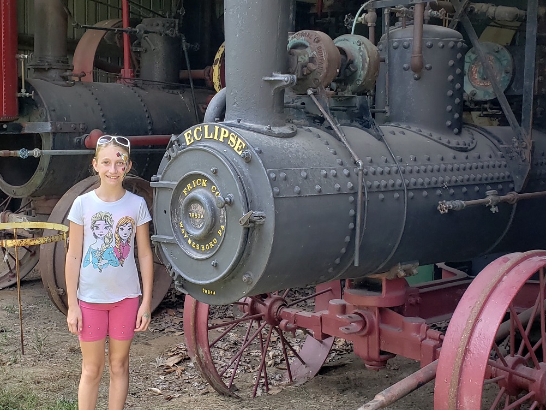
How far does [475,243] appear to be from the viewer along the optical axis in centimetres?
417

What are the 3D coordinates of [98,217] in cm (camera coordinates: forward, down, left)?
(319, 5, 71)

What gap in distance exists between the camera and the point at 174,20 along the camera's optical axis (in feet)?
21.6

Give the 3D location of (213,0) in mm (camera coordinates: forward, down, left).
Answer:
(7966, -2059, 600)

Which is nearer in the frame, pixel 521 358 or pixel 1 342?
pixel 521 358

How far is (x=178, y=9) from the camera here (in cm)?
676

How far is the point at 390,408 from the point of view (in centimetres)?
412

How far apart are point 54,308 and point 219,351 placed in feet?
5.36

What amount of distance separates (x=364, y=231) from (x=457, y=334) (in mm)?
615

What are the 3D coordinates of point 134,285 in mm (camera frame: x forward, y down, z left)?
(3280, 333, 575)

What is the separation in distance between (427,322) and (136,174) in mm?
2907

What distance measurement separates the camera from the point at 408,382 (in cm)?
328

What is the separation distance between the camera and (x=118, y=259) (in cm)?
321

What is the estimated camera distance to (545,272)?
133 inches

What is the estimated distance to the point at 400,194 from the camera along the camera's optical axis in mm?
3652

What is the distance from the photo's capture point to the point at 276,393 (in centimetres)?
433

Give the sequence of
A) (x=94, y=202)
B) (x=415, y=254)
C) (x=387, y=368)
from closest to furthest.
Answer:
(x=94, y=202)
(x=415, y=254)
(x=387, y=368)

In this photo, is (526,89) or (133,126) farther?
(133,126)

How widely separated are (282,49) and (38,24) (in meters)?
3.35

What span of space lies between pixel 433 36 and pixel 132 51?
349cm

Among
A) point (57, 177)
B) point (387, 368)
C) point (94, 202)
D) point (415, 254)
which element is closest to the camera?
point (94, 202)

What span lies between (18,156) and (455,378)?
12.8 feet

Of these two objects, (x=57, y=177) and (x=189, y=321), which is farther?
(x=57, y=177)
